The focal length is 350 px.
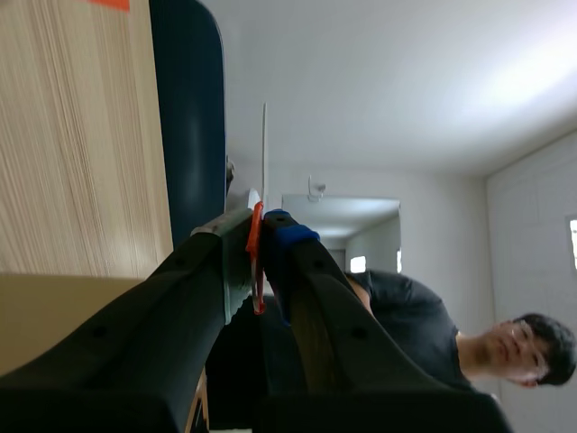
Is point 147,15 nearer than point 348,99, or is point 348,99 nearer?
point 147,15

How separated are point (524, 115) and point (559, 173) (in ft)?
1.732

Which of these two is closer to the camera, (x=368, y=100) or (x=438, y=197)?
(x=368, y=100)

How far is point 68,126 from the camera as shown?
0.279 meters

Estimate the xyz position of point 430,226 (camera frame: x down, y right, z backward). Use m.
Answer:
(0.104, 1.138, -2.937)

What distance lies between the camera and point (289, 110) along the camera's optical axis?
2.122 m

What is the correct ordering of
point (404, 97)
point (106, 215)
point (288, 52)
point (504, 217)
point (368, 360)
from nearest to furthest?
point (368, 360) → point (106, 215) → point (288, 52) → point (404, 97) → point (504, 217)

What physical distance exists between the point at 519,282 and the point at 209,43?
9.088ft

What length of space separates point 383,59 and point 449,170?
162.7 centimetres

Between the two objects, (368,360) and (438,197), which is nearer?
(368,360)

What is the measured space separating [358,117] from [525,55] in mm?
896

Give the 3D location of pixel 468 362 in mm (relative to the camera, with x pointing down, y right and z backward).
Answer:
(428, 504, -1010)

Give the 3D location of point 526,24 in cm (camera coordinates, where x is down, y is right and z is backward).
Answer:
(-73.4, 89.8, -134.7)

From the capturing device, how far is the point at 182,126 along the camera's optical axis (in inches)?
21.78

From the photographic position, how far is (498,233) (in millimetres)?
2795

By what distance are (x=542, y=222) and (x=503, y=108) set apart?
2.980ft

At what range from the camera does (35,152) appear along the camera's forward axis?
0.244m

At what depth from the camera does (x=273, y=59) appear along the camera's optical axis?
64.95 inches

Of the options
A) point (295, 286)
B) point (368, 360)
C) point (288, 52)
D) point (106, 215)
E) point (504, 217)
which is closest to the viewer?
point (368, 360)

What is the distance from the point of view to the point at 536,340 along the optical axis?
927 millimetres

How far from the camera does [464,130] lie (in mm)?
2219

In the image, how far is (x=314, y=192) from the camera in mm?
2993

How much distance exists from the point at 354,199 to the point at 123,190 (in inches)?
105.44
